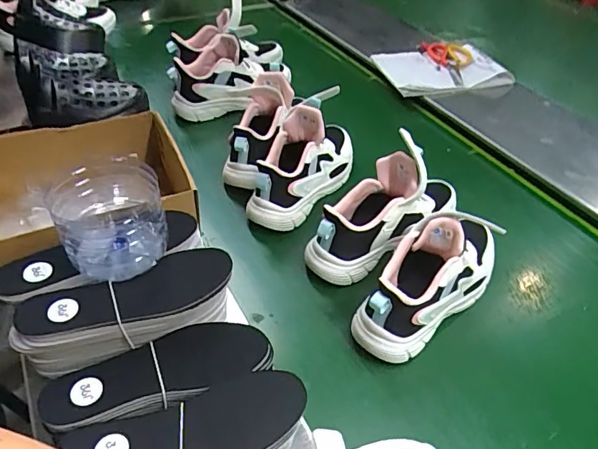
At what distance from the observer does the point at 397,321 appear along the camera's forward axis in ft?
1.708

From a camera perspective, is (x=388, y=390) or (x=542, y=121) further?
(x=542, y=121)

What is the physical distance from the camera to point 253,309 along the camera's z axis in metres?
0.606

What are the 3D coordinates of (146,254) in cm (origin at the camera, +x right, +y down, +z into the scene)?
(-16.3, 3.2, 50.3)

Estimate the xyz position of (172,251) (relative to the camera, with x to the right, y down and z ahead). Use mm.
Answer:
(-142, 30, 523)

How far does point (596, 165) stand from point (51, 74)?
3.110 ft

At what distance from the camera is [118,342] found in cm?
47.5

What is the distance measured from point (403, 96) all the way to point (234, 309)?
0.620m

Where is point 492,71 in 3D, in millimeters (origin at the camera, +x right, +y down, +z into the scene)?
(421, -332, 1018)

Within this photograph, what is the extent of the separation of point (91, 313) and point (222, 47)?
619 mm

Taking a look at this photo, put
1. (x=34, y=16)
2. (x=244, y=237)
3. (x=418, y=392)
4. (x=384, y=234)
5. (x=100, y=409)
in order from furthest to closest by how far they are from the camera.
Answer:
1. (x=34, y=16)
2. (x=244, y=237)
3. (x=384, y=234)
4. (x=418, y=392)
5. (x=100, y=409)

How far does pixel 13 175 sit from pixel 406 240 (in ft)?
1.895

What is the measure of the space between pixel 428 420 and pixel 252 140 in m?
0.469

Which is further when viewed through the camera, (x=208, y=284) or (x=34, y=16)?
(x=34, y=16)

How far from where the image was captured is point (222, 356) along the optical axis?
46.7 centimetres

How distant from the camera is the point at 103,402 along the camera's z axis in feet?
1.408

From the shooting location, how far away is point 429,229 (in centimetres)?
55.8

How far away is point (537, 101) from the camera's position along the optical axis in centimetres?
98.1

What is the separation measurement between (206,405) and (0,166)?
0.501 metres

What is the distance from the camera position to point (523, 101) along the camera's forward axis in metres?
0.990

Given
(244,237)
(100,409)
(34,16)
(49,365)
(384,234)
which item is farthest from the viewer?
(34,16)

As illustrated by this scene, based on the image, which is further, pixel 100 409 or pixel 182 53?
pixel 182 53

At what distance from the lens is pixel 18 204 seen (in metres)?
0.662
